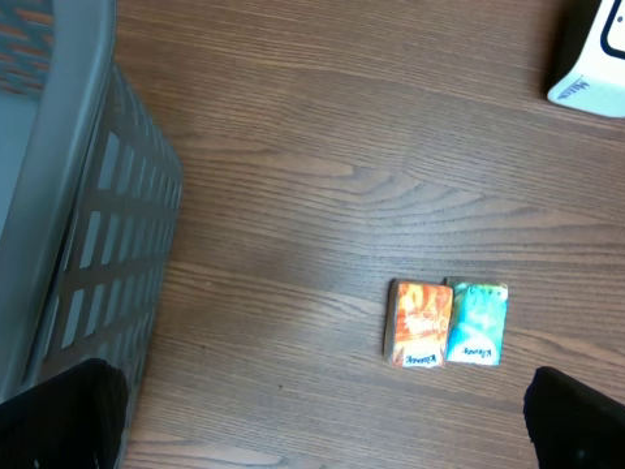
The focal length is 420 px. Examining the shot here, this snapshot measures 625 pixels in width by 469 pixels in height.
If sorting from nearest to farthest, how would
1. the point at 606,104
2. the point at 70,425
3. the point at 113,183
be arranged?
the point at 70,425 → the point at 113,183 → the point at 606,104

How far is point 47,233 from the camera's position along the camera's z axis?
11.8 centimetres

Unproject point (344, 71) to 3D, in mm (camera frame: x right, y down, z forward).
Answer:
(31, -158, 410)

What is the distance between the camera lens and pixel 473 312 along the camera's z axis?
1.225 ft

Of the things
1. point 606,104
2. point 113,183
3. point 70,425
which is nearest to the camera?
point 70,425

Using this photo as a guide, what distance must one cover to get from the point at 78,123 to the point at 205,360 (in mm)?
321

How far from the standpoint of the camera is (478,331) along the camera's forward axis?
1.225ft

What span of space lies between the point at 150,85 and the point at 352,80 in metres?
0.193

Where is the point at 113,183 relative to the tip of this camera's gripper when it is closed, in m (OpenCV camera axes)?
(-0.096, -0.059, 0.108)

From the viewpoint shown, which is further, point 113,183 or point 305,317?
point 305,317

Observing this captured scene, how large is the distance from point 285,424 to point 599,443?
36.7 cm

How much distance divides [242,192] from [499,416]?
0.330 meters

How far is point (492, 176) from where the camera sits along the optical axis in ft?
1.346

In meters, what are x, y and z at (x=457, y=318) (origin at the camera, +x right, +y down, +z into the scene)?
(0.130, 0.075, 0.377)

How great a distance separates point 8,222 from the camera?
11.6cm

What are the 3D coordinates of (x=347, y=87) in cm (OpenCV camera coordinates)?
(3.4, -14.2, 41.0)

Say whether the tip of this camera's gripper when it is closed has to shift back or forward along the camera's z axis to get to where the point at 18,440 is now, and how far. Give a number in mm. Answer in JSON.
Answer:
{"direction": "back", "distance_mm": 28}

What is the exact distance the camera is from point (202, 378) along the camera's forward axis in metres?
0.400

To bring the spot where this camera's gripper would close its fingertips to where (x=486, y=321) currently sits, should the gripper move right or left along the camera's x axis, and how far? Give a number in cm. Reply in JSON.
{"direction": "right", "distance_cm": 15.4}

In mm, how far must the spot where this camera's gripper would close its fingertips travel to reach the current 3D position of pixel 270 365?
322

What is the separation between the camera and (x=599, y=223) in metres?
0.412

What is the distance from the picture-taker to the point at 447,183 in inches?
16.11

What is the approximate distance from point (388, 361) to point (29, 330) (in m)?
0.337

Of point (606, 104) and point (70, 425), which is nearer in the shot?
point (70, 425)

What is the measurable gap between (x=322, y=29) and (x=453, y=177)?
0.633 ft

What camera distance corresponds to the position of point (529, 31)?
16.33 inches
